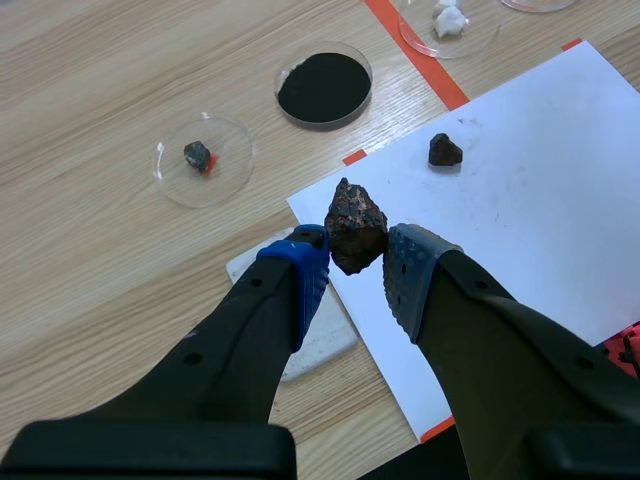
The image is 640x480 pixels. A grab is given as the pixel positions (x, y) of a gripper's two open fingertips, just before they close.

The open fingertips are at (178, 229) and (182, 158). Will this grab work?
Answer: No

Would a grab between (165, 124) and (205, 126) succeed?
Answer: No

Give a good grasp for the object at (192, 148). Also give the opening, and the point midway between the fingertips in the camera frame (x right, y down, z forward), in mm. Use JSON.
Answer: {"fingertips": [[183, 175], [220, 147]], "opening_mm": 40, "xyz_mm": [-106, -74, 341]}

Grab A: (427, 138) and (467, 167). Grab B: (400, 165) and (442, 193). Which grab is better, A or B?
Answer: A

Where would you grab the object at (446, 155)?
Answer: [[432, 177], [454, 138]]

